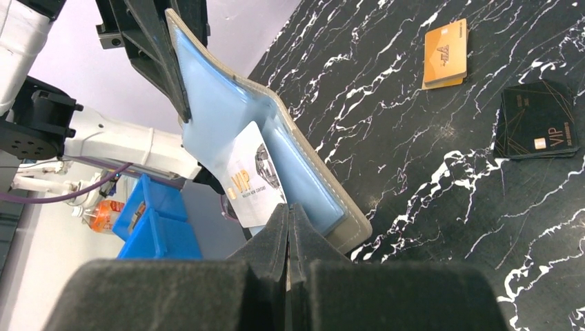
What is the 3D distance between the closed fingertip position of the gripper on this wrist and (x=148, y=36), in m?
0.130

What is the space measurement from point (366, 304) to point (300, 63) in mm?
676

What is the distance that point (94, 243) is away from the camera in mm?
2359

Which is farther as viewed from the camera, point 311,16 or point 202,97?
point 311,16

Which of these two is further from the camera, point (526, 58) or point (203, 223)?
point (203, 223)

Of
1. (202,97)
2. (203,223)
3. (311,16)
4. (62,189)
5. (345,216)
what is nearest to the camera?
(345,216)

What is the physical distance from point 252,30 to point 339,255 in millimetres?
770

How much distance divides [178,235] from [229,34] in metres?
0.503

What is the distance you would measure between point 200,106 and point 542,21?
414 millimetres

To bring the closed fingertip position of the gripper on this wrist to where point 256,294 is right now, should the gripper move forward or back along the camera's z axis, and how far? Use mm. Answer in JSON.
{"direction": "back", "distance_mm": 103}

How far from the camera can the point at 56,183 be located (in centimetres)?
121.3

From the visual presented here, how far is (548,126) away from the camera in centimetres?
30.6

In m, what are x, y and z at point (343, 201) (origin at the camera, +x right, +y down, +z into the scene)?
(0.023, 0.015, 0.136)

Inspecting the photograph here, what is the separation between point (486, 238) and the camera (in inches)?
12.72

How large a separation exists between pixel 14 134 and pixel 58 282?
88.60 inches

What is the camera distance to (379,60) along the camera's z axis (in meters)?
0.507

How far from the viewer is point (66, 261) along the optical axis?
84.97 inches

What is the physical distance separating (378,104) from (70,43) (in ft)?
2.066

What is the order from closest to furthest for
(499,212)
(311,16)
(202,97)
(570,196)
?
(202,97), (570,196), (499,212), (311,16)

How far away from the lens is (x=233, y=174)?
184 mm

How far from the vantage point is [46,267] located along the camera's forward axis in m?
2.062

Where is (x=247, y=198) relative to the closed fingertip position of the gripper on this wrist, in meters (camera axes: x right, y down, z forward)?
(-0.026, -0.001, 0.032)

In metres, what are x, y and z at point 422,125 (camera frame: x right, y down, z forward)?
(0.180, -0.060, 0.415)

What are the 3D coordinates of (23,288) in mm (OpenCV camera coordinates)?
(-1738, 773, 1908)

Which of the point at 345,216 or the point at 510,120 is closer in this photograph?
the point at 345,216

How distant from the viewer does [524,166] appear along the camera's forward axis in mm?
319

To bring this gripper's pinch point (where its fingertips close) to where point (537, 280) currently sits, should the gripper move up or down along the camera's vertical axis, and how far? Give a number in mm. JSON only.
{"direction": "down", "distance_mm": 88}
